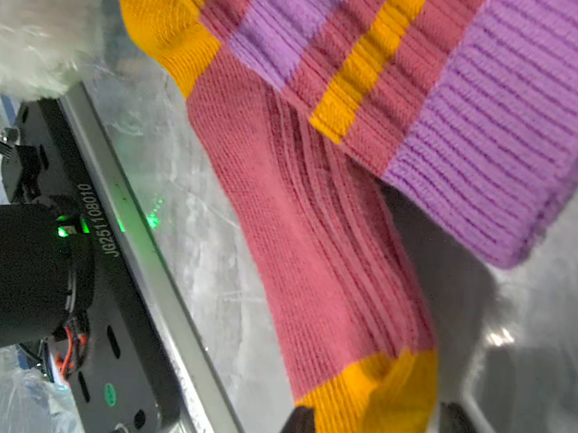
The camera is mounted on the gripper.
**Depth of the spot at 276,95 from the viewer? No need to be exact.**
11 cm

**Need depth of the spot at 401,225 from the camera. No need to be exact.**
11 cm

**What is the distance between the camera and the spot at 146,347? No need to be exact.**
19 cm

